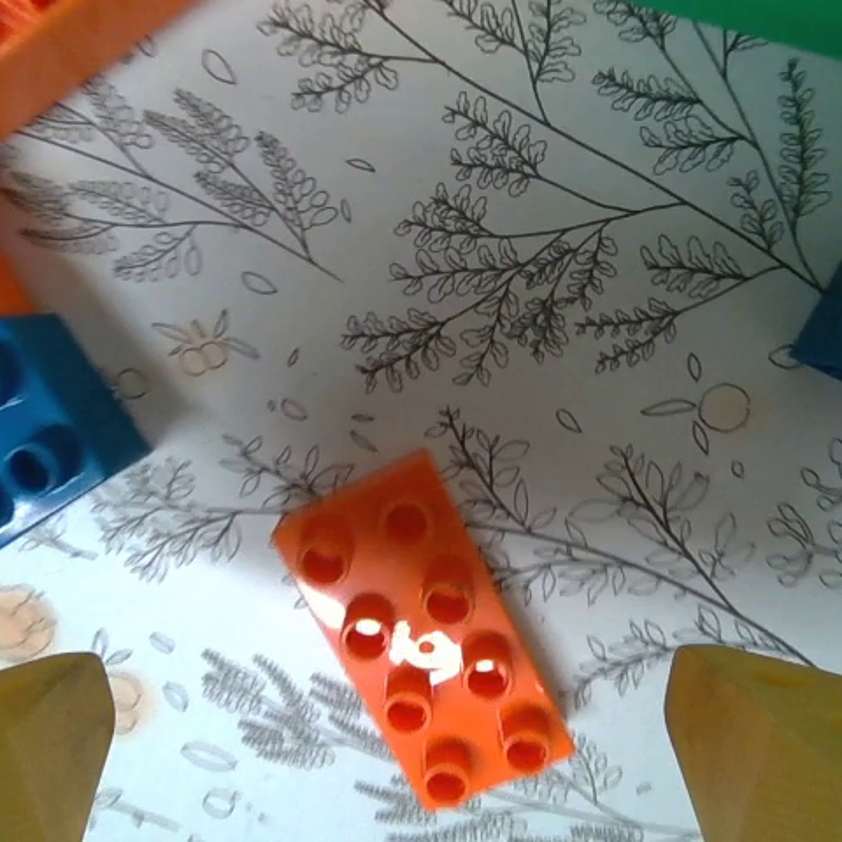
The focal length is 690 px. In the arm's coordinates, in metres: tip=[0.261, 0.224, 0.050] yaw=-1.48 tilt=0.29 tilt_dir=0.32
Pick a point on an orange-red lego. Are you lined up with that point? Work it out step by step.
Orange-red lego: pixel (427, 599)
Going straight down, the gripper lands at: (397, 597)
Offset right in the picture ≈ 0.005 m
Offset up in the picture ≈ 0.001 m
Picture right, in the arm's axes = (cos(yaw), sin(yaw)) = (cos(-1.48), sin(-1.48)) = (0.091, -0.996)
Picture up, in the arm's axes = (-sin(yaw), cos(yaw)) = (0.996, 0.091)
Move = offset right · picture right + offset up · picture up = 0.005 · (0.091, -0.996) + 0.001 · (0.996, 0.091) = (0.001, -0.005) m
Target = tip + move = (0.261, 0.224) + (0.001, -0.005) = (0.262, 0.219) m
Distance to move = √(0.001² + (-0.005)²) = 0.005 m
Lined up (within 0.02 m)? 0.005 < 0.02, so yes
